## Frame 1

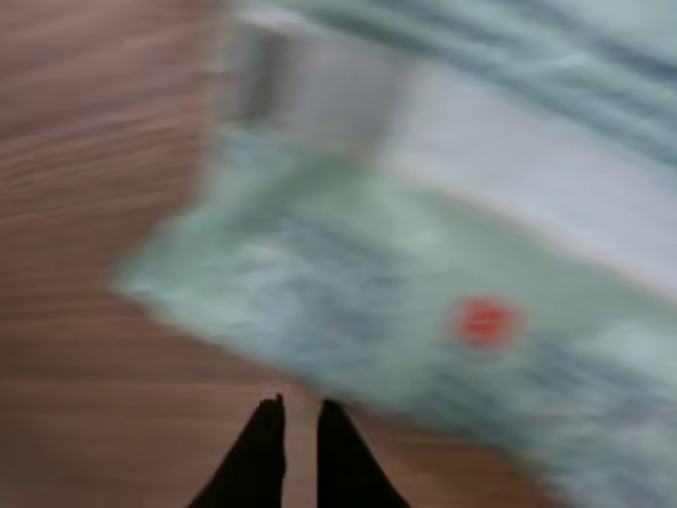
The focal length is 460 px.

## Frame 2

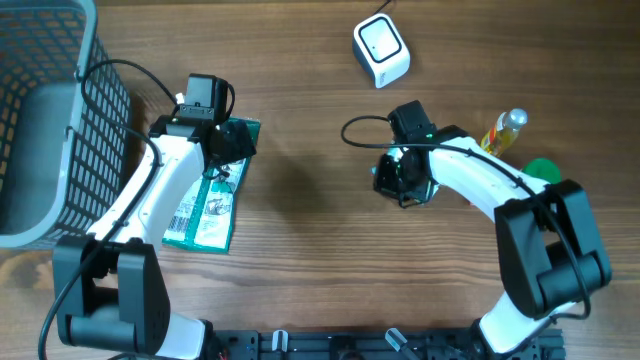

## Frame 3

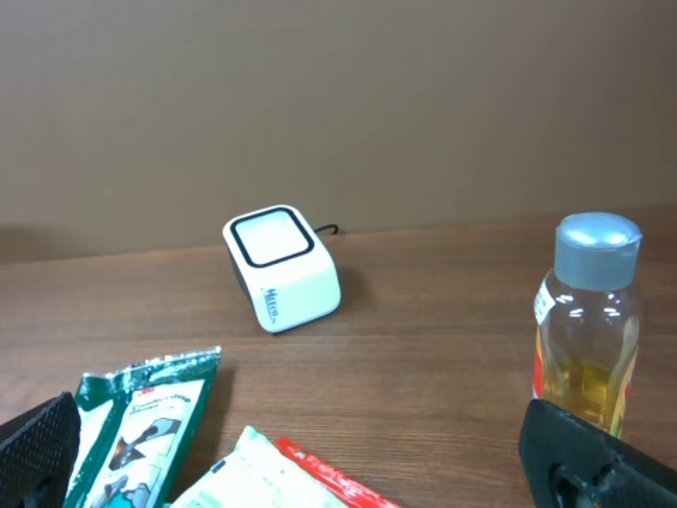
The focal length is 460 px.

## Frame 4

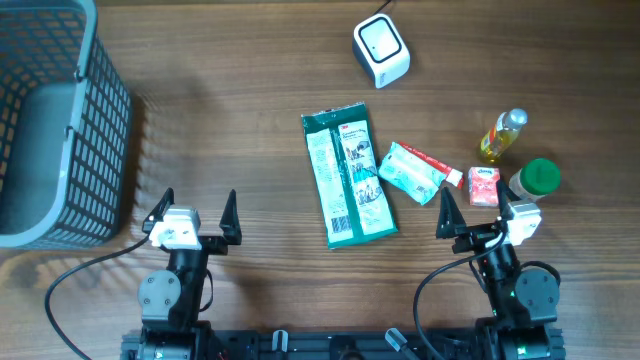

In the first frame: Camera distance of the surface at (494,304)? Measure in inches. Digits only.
3.2
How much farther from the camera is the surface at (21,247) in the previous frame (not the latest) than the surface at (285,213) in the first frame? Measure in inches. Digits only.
25.0
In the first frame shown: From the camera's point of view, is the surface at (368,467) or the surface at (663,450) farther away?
surface at (663,450)
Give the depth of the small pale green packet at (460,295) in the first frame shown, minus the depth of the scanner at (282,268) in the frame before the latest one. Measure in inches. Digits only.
-14.1
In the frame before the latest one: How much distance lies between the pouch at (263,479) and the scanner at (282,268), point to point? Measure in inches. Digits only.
8.2
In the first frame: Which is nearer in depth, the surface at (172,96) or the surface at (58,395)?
surface at (172,96)
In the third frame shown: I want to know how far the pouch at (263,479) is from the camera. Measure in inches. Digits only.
10.6
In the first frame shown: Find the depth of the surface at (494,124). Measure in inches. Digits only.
2.7
